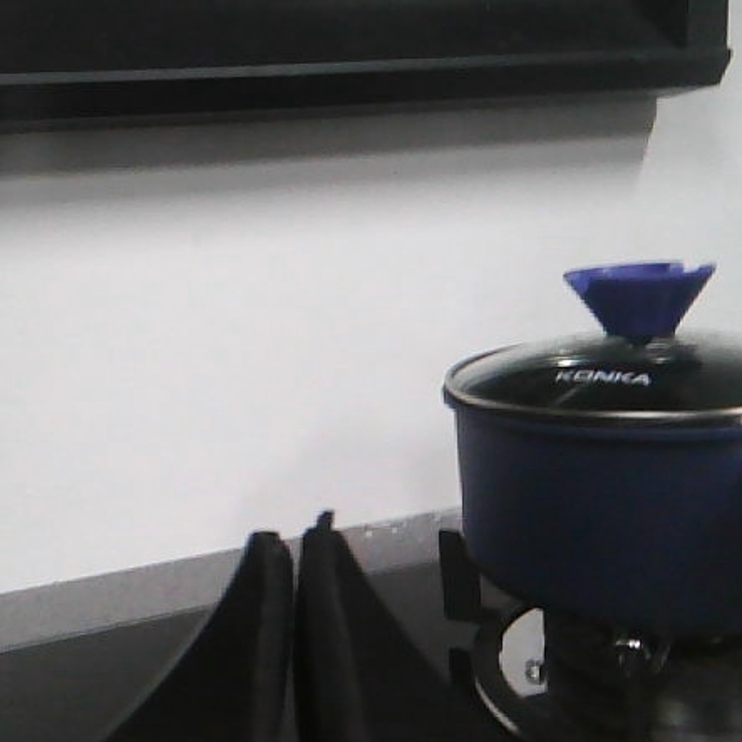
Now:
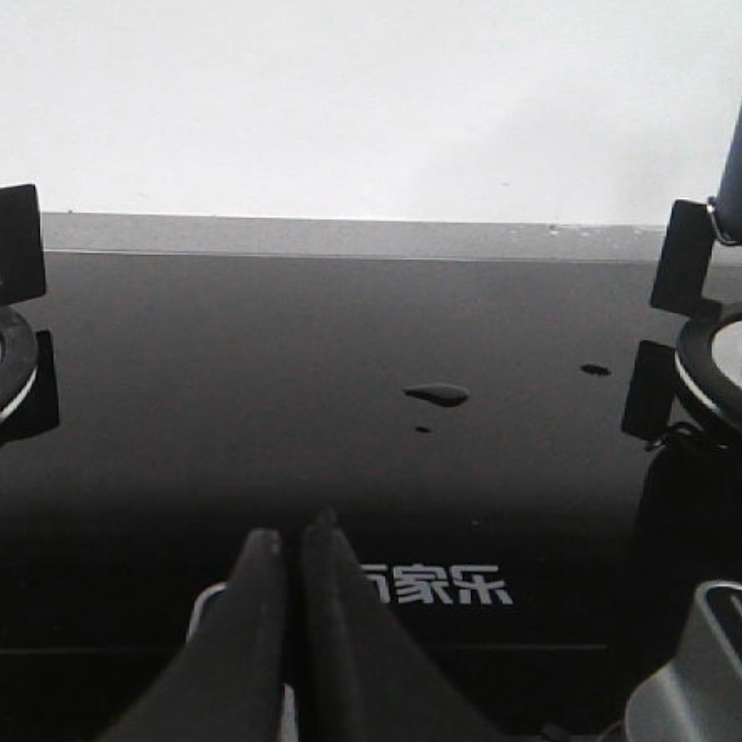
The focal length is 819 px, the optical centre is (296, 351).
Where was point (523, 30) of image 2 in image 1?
[301, 376]
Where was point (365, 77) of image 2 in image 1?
[177, 435]
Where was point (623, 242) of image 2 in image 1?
[427, 533]
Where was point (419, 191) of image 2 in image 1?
[244, 520]
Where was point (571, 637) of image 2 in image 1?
out of view
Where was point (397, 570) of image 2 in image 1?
out of view
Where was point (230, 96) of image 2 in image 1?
[56, 473]
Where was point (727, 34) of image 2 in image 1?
[462, 350]
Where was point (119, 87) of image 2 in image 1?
out of view
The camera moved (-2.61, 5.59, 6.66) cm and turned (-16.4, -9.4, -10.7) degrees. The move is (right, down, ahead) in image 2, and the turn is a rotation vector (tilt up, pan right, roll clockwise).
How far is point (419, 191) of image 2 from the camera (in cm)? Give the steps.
Match in image 1: (244, 520)
Lens distortion: small
Corrected for the turn = (244, 520) rotated by (16.4, 9.4, 10.7) degrees = (370, 284)
Shift in y = 284 − 191 = 93 px
Pixels from centre = 284 − 351 = -67 px
Depth = (focal length × move down − pixels from centre × move ahead) / shift = (819 × 5.59 − (-67) × 6.66) / 93 = (4578.21 − (-446.22)) / 93 = 5024.43 / 93 = 54.0 cm
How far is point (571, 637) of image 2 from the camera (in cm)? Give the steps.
Match in image 1: out of view, so can't triangulate
Depth ≈ 20.8 cm
